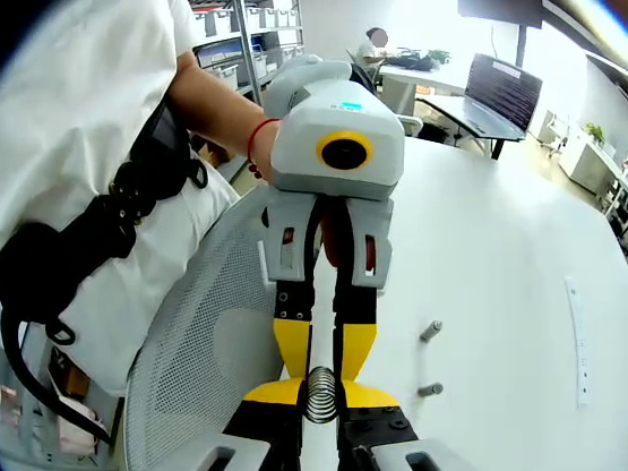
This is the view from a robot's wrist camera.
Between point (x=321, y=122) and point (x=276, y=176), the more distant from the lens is point (x=276, y=176).
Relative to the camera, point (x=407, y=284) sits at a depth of 359 millimetres.
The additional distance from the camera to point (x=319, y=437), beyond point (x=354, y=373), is 107 millimetres.
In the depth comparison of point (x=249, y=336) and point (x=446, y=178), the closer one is point (x=249, y=336).
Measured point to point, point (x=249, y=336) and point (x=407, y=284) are 256 millimetres apart.
